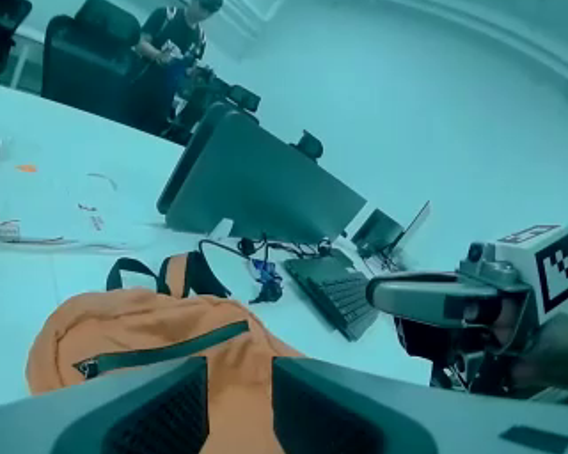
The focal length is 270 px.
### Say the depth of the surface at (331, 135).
Approximately 247.1 cm.

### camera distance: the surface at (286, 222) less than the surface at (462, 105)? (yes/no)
Yes

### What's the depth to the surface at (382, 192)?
The camera is 223.7 cm from the surface at (382, 192).

